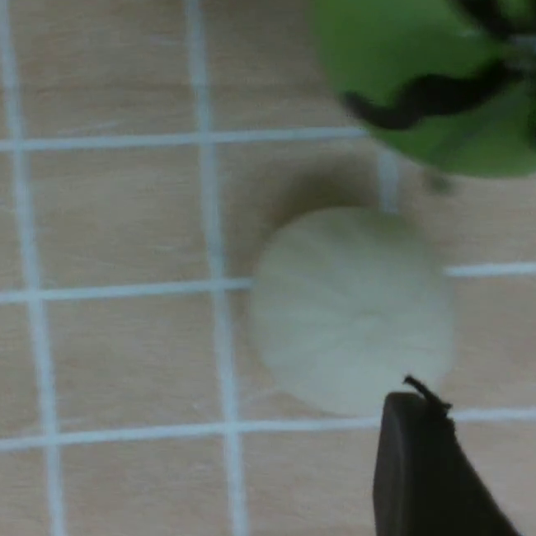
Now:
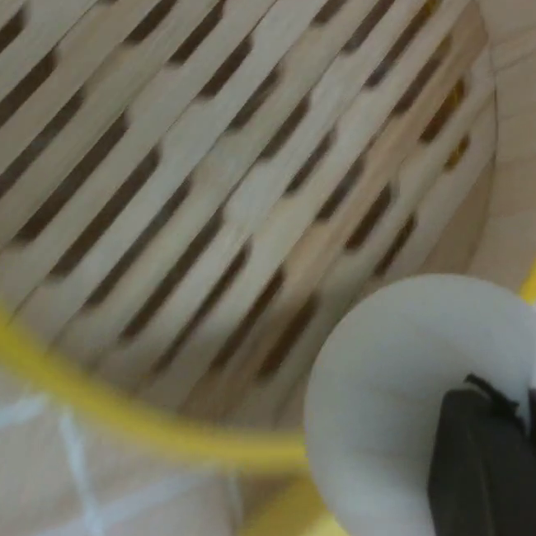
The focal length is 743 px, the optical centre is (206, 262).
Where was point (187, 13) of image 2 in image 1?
out of view
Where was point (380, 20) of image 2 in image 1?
out of view
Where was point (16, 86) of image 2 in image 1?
out of view
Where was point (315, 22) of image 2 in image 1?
out of view
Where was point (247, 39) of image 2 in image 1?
out of view
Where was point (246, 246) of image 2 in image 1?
out of view
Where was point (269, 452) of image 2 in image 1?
out of view
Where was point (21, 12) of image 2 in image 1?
out of view
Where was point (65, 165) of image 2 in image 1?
out of view
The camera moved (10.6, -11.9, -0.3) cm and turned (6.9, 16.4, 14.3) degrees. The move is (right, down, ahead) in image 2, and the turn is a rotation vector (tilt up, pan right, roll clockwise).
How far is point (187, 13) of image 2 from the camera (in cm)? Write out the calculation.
Match in image 1: out of view, so can't triangulate
Depth: about 24.4 cm
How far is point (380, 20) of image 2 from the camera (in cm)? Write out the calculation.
Match in image 1: out of view, so can't triangulate
Depth: about 27.1 cm
